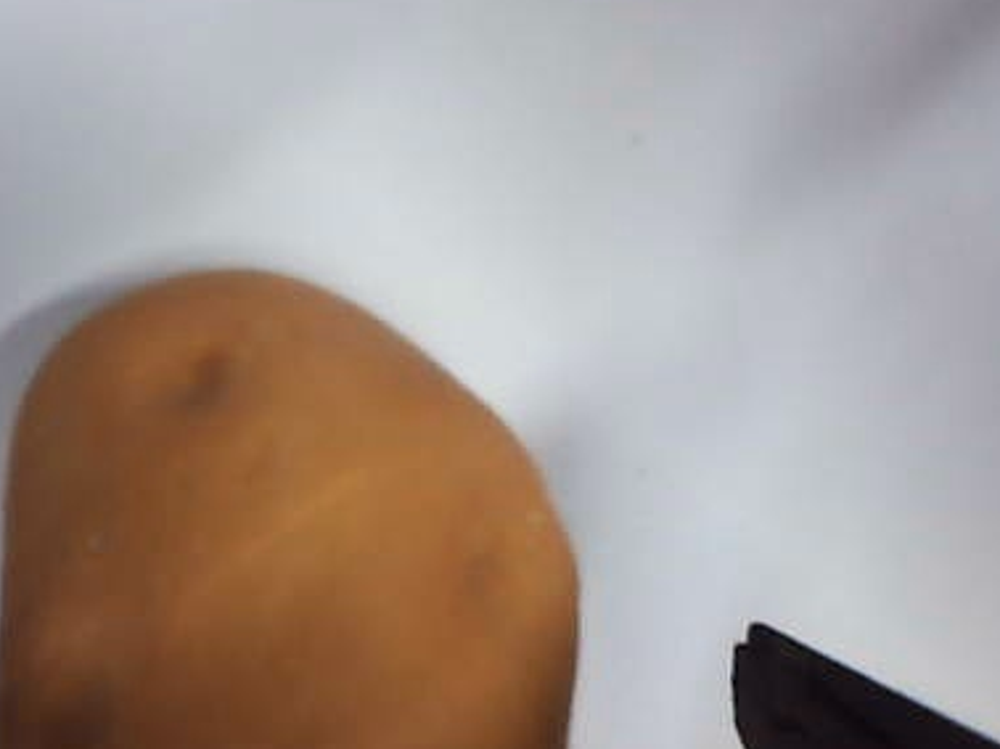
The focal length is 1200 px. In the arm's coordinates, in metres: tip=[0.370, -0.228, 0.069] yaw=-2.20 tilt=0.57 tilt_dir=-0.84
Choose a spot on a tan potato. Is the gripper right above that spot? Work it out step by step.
Tan potato: at (276, 668)
Going straight down, the gripper lands at: (334, 670)
Error right in the image ≈ -0.008 m
Error up in the image ≈ 0.001 m
Image right, in the arm's axes = (cos(yaw), sin(yaw)) = (cos(-2.20), sin(-2.20)) = (-0.589, -0.808)
Image up, in the arm's axes = (-sin(yaw), cos(yaw)) = (0.808, -0.589)
Move = error right × image right + error up × image up = -0.008 × (-0.589, -0.808) + 0.001 × (0.808, -0.589) = (0.006, 0.006) m
Goal = tip + move = (0.370, -0.228) + (0.006, 0.006) = (0.376, -0.222) m
Length of the move = √(0.006² + 0.006²) = 0.008 m
Lined up (within 0.02 m)? 0.008 < 0.02, so yes
